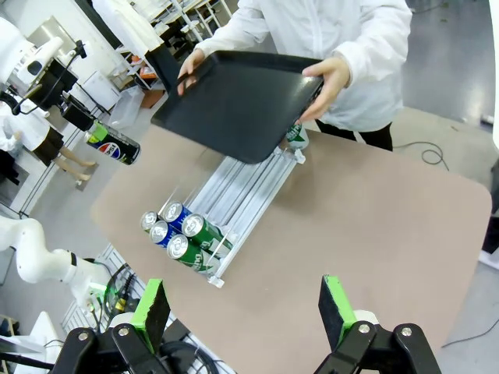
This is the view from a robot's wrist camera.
the can seen at (181, 249) width (real) (cm) ... 4.6
